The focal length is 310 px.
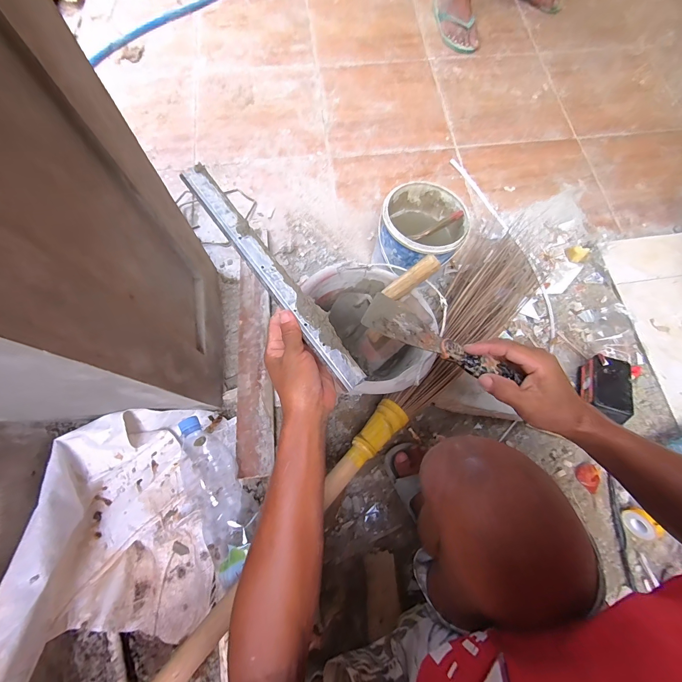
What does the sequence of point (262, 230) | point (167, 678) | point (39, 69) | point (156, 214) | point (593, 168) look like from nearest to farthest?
point (39, 69)
point (167, 678)
point (156, 214)
point (262, 230)
point (593, 168)

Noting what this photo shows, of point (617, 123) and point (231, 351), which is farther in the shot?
point (617, 123)

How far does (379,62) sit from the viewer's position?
3.313 ft

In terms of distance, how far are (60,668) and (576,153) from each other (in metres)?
1.601

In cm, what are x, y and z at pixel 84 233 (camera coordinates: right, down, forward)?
(-26.0, -10.9, 31.8)

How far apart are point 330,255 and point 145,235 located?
44.8 cm

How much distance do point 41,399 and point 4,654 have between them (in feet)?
1.039

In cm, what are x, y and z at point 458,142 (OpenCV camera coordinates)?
(35.1, -59.3, 93.8)

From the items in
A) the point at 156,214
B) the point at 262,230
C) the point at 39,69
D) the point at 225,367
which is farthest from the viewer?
the point at 262,230

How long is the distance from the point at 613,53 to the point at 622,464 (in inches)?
55.92

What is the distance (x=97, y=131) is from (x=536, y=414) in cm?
57.2

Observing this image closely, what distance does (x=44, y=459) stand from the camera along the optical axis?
497 millimetres

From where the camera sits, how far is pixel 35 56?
0.279 m

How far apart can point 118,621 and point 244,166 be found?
1040 mm

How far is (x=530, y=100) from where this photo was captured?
39.11 inches

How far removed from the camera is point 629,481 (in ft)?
1.092

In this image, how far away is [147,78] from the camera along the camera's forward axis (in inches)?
37.94

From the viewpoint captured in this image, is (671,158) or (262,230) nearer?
(262,230)

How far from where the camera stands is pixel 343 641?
51.9 centimetres

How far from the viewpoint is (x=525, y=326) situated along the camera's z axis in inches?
28.96

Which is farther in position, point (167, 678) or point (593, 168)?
point (593, 168)

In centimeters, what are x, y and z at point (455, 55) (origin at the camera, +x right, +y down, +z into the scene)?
(36.9, -92.3, 101.3)

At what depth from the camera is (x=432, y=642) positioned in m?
0.372
